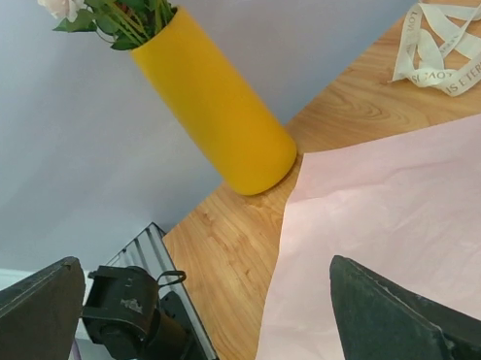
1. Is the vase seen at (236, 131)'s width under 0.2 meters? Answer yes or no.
Yes
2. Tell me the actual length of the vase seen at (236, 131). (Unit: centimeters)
26.0 centimeters
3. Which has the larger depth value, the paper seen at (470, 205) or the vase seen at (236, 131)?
The vase
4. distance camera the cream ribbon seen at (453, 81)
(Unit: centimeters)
49.9 centimeters
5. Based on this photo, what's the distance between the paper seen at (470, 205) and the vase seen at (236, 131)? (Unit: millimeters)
292 millimeters
